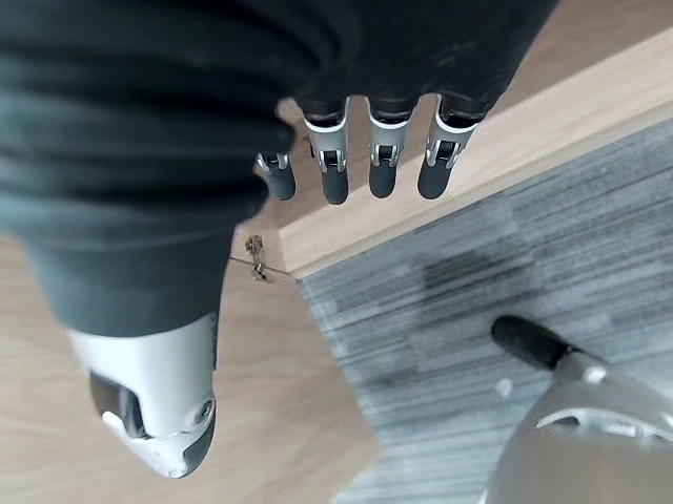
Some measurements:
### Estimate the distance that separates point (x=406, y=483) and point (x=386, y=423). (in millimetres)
~105 mm

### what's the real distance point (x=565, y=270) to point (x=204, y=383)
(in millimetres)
~649 mm

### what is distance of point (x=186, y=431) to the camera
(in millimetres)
~75 mm

